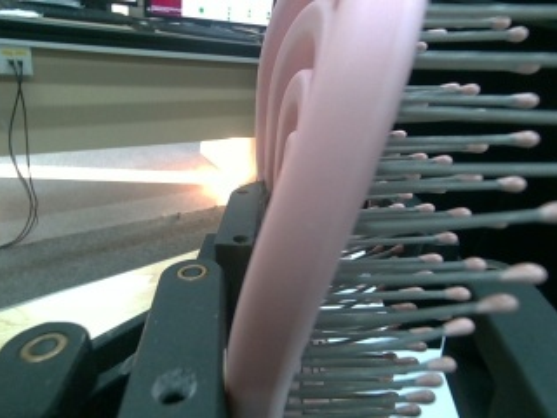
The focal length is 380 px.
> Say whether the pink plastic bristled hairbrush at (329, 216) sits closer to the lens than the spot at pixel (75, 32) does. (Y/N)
Y.
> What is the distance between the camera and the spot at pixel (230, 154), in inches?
78.4 in.
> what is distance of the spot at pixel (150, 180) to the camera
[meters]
1.909 m.
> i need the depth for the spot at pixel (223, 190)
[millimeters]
1955 mm.
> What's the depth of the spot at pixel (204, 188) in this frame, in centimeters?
194.2 cm.
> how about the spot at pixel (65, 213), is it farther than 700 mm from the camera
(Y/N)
Y.
